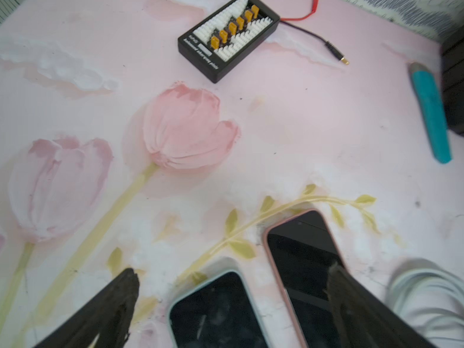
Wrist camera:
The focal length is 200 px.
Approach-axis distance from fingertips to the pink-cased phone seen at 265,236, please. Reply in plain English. Only counting the approach direction, the pink-cased phone seen at 265,236 is forward of the fingertip plane by 9.6 cm.
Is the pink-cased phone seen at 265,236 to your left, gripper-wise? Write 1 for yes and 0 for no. 0
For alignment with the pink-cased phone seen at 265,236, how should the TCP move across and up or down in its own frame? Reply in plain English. Aligning the claw with the pink-cased phone seen at 265,236 in the end effector's frame takes 3.5 cm right and 7.1 cm down.
